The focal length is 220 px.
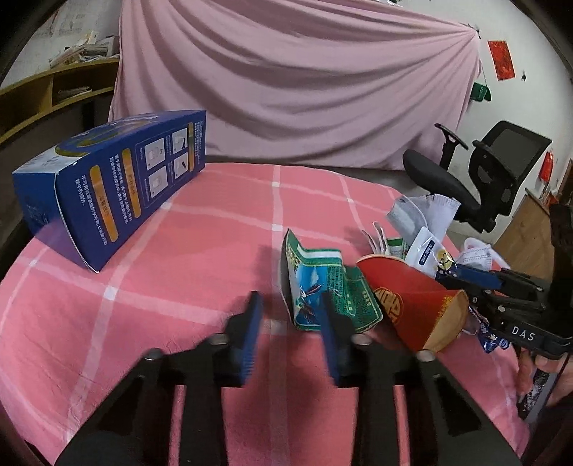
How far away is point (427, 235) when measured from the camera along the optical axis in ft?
0.603

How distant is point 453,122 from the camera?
0.850 m

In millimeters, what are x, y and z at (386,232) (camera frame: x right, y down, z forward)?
(123, -13, 256)

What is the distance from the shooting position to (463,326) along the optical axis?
0.110 metres

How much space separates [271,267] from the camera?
0.155 metres

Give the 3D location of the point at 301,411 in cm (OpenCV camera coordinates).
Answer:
(0.7, 8.5, 8.6)

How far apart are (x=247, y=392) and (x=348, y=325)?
6.0 centimetres

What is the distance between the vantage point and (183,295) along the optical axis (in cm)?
11.8

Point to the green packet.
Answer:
[322,287]

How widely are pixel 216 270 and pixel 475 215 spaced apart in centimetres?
84.1

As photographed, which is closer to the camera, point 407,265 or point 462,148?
point 407,265

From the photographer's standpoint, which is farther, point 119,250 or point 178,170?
point 178,170

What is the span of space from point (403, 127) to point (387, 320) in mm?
1156

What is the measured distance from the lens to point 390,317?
0.123m

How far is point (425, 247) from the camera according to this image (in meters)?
0.182

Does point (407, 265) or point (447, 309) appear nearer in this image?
point (447, 309)

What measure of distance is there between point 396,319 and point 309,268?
0.066m

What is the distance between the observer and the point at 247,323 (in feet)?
0.288
